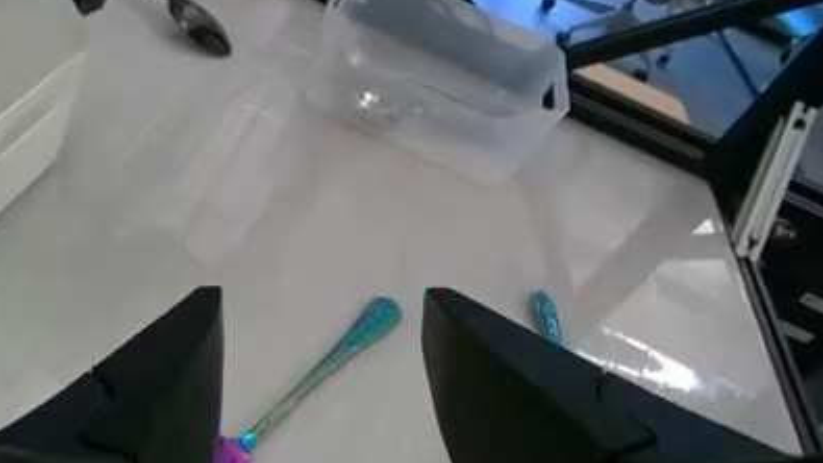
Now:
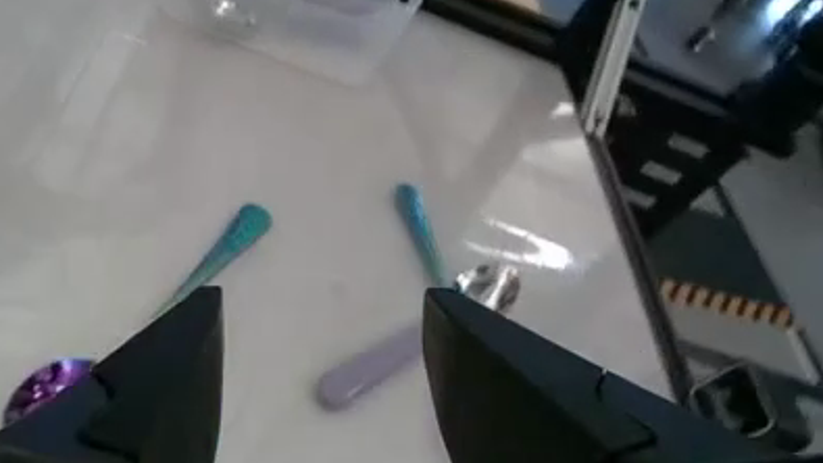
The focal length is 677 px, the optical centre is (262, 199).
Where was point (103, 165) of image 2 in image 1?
[243, 243]
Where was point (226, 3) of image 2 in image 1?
[370, 95]
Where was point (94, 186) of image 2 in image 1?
[234, 263]
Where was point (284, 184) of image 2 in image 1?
[415, 280]
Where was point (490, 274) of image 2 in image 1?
hidden
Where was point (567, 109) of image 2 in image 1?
[714, 227]
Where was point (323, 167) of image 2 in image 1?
[455, 266]
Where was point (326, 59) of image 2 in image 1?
[463, 157]
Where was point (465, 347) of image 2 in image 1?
on the gripper
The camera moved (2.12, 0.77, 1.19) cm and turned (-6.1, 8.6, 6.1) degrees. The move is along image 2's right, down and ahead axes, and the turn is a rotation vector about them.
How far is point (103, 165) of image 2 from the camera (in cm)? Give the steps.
Same point in image 1: (243, 243)
Lens distortion: small
Without the rotation = (243, 243) rotated by (6.1, -8.6, -6.1) degrees = (141, 178)
Shift in x = 141 - 103 = 38 px
Pixels from centre = 141 - 262 = -121 px
Depth = (focal length * move right - pixels from centre * move ahead) / shift = (677 * 2.12 - (-121) * 1.19) / 38 = (1435.24 - (-143.99)) / 38 = 1579.23 / 38 = 41.6 cm
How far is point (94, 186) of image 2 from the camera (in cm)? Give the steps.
Same point in image 1: (234, 263)
Lens distortion: small
Without the rotation = (234, 263) rotated by (6.1, -8.6, -6.1) degrees = (135, 199)
Shift in x = 135 - 94 = 41 px
Pixels from centre = 135 - 262 = -127 px
Depth = (focal length * move right - pixels from centre * move ahead) / shift = (677 * 2.12 - (-127) * 1.19) / 41 = (1435.24 - (-151.13)) / 41 = 1586.37 / 41 = 38.7 cm
